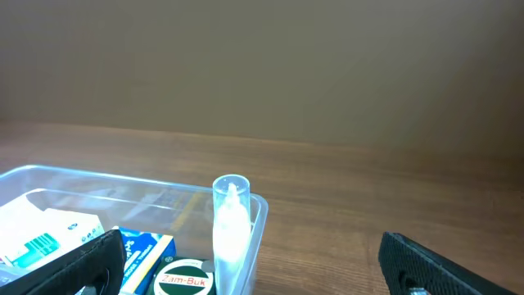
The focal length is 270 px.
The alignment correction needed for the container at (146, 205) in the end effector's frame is 136 mm left and 122 mm down.
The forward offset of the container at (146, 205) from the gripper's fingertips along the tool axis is 184 mm.
